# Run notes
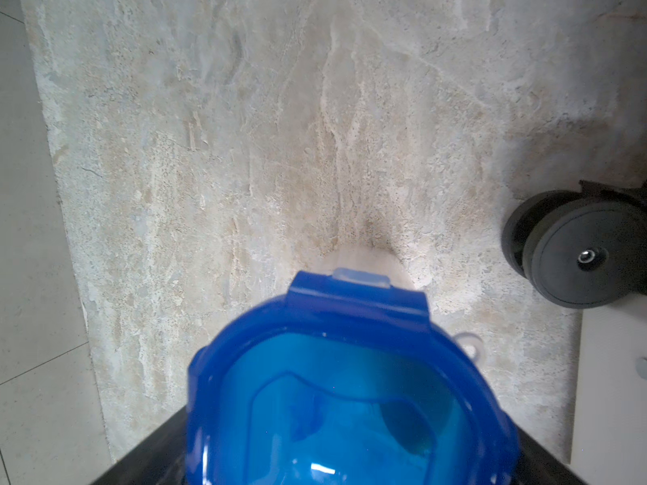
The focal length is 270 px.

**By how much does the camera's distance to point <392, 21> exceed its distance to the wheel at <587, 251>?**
3.7 centimeters

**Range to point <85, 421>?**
27.7 centimeters

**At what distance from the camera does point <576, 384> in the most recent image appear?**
19.0 centimeters

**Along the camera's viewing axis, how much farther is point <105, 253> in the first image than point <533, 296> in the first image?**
6.1 centimeters

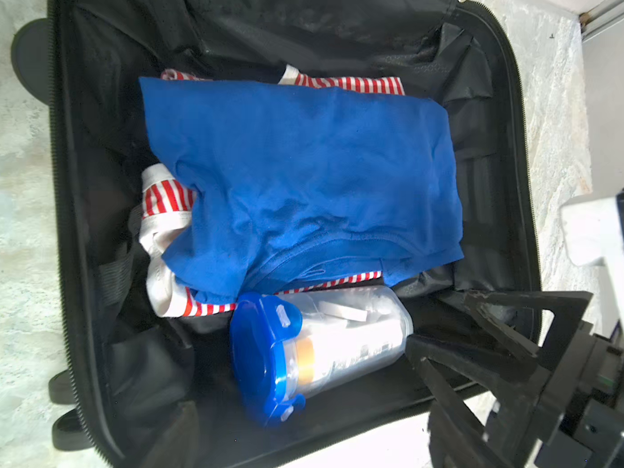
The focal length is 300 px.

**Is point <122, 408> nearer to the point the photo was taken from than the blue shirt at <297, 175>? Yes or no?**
Yes

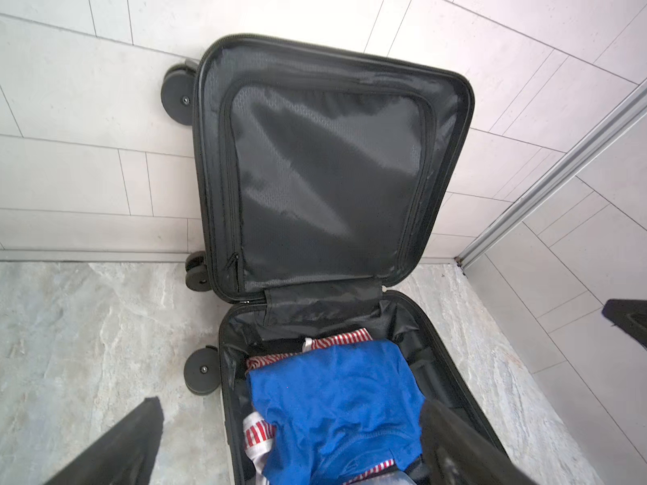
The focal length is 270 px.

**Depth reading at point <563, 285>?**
72.5 centimeters

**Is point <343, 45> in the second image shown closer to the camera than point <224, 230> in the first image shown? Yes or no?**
No

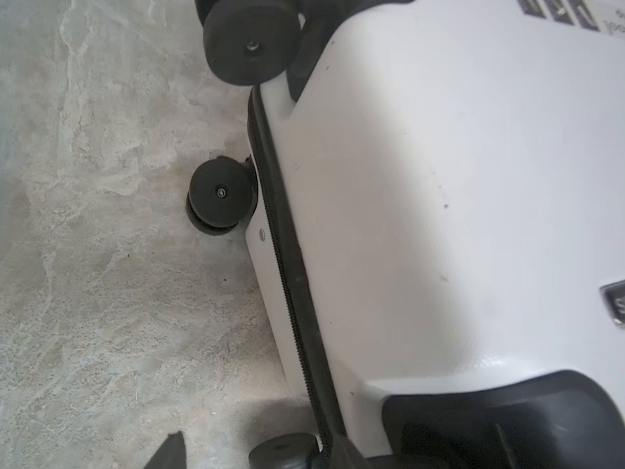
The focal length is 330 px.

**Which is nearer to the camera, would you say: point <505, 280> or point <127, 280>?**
Point <505, 280>

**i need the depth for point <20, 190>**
24.7 centimeters

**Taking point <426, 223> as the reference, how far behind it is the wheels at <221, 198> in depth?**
15.3 centimeters

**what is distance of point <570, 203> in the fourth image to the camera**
15.6 centimeters

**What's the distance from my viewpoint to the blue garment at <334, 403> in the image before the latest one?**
39.4 centimeters

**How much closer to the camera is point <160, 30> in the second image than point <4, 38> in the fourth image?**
5.0 centimeters

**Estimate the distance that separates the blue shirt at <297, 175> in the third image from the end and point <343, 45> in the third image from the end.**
14.4 centimeters

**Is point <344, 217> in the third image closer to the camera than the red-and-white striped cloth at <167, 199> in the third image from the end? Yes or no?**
No

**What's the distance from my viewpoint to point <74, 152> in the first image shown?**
23.6 centimeters

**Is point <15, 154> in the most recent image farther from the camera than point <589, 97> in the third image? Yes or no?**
No

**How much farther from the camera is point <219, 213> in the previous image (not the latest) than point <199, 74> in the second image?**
8.5 centimeters

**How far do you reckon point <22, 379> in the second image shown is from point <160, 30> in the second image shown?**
27.1 centimeters

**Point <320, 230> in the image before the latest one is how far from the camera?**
45.3 centimeters

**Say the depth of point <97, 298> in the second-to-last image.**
40.7 centimeters

